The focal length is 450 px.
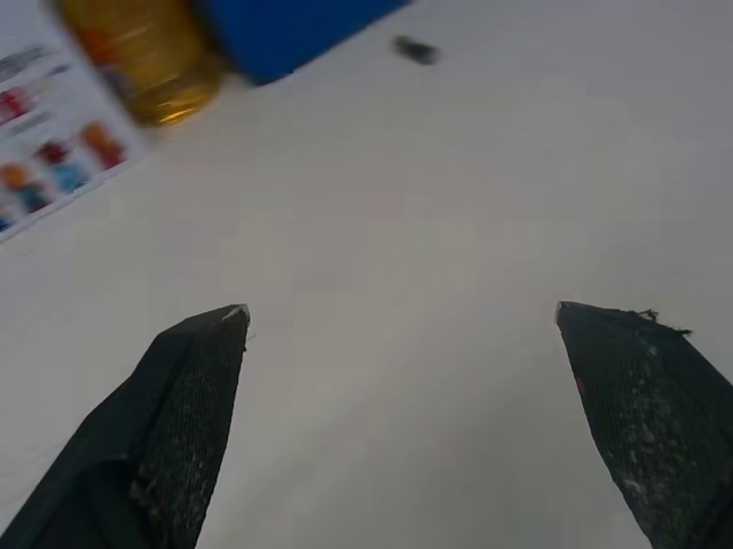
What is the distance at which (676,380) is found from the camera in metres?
0.066

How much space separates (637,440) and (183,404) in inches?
2.88

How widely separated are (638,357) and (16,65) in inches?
17.36

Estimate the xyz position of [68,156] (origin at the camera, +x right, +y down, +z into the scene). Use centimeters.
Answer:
(-25.9, -10.2, 38.3)

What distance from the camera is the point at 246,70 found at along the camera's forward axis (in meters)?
0.428

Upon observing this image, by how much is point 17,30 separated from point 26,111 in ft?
0.190

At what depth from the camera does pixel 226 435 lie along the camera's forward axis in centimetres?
9.1

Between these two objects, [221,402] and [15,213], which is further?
[15,213]

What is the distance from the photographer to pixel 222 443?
88 mm

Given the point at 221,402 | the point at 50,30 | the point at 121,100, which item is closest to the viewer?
the point at 221,402

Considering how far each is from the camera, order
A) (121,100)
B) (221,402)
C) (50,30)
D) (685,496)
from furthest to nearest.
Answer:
(121,100), (50,30), (221,402), (685,496)

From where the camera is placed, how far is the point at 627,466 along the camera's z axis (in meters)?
0.077

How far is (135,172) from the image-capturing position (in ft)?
1.317

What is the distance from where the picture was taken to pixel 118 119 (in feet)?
1.277

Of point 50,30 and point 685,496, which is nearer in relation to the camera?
point 685,496

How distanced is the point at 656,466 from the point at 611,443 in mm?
13

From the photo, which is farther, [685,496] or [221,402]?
[221,402]

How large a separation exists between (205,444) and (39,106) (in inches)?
15.74

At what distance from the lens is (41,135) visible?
0.366 meters

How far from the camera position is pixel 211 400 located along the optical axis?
3.19 inches

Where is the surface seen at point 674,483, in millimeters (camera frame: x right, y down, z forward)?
(45, 31, 66)

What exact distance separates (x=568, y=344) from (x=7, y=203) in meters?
0.455

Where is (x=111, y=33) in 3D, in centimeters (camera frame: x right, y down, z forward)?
(-22.3, -20.9, 38.5)
